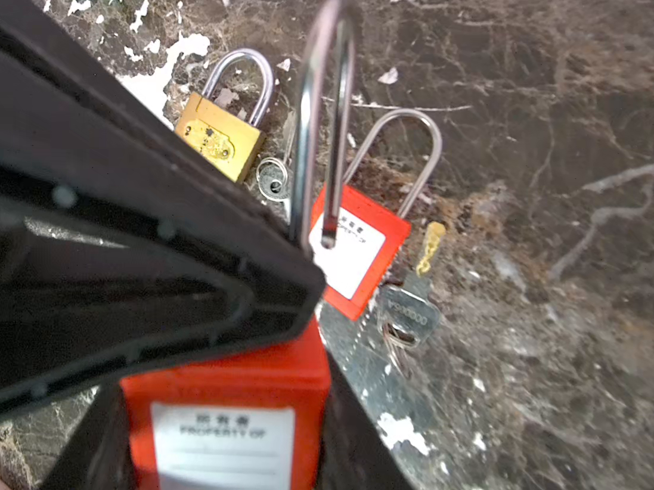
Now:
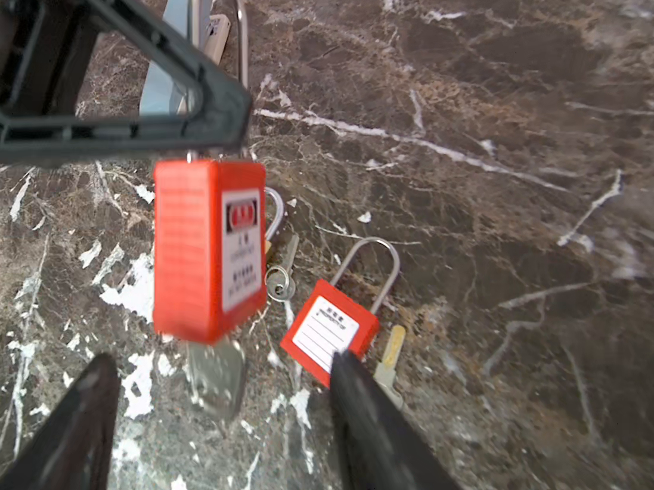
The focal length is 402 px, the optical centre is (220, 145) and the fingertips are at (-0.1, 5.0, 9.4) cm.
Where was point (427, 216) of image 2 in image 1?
[484, 65]
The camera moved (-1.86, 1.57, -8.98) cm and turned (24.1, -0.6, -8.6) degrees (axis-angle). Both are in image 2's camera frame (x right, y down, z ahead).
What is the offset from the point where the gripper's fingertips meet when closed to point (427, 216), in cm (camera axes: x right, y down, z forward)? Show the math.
Match in image 1: (484, 65)
Lens distortion: small
With the camera's turn undone = (484, 65) rotated by (-24.1, 0.6, 8.6) degrees = (494, 279)
Disparity in x = 494 − 427 = 67 px
Pixels from centre = 494 − 220 = 274 px
Depth = (focal length × move right − pixels from centre × move ahead) ÷ disparity = (402 × (-1.86) − 274 × (-8.98)) ÷ 67 = (-747.72 − (-2460.52)) ÷ 67 = 1712.8 ÷ 67 = 25.6 cm
Right of the camera ≈ 13.3 cm
Down from the camera ≈ 4.2 cm
From the fingertips = (right, down, depth) − fingertips = (13.3, 4.2, 25.6) − (-0.1, 5.0, 9.4) = (13.4, -0.8, 16.2) cm
Would closing now pinch that exact spot? no
